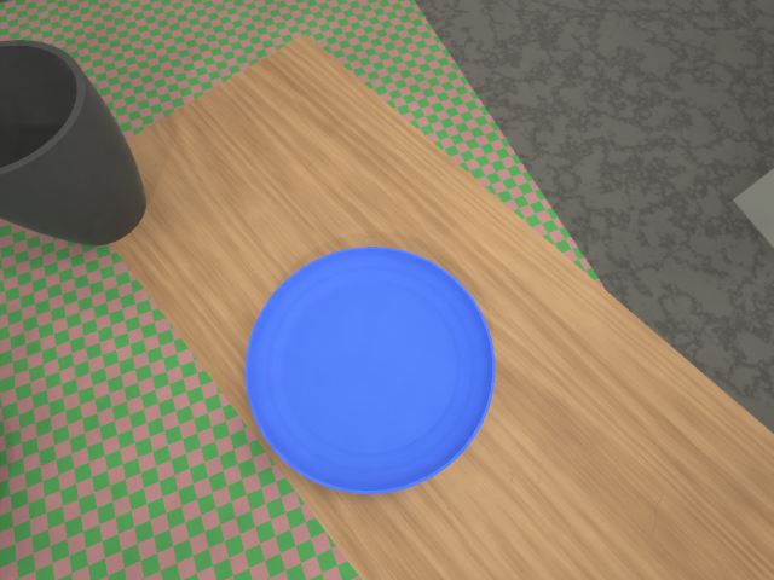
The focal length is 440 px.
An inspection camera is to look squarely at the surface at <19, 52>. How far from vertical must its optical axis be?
88 deg.

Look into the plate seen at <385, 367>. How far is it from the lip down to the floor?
1.3 cm.

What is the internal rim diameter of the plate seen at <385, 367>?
14.1 cm.

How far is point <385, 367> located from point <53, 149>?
20.4 cm.

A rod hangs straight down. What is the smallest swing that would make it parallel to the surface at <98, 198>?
9 deg.

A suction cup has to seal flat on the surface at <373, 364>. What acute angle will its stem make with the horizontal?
90 deg.

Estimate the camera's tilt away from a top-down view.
22 deg.

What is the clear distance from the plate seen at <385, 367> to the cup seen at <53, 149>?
10.9 cm.

